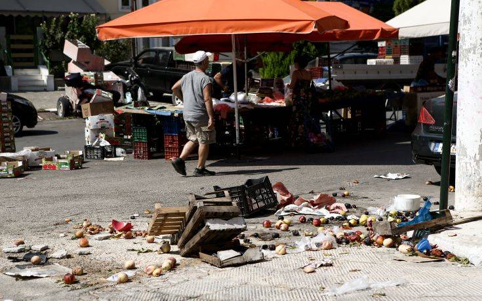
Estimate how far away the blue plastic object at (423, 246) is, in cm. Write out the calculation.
Edge pixels: (416, 250), (429, 242)
Real span ≈ 13.6 cm
Apparent span = √((429 - 416)² + (250 - 242)²) = 15 px
Focal length ≈ 710 px
Depth = focal length · real span / apparent span = 710 · 13.6 / 15 = 643.7 cm
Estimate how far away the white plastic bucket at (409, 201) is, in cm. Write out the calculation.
Edge pixels: (393, 202), (420, 202)
Real span ≈ 31.4 cm
Apparent span = 420 - 393 = 27 px
Depth = focal length · real span / apparent span = 710 · 31.4 / 27 = 825.7 cm
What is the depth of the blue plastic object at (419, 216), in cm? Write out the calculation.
Edge pixels: (398, 226), (430, 200)
Real span ≈ 41.0 cm
Apparent span = √((430 - 398)² + (226 - 200)²) = 41 px
Depth = focal length · real span / apparent span = 710 · 41.0 / 41 = 710.0 cm
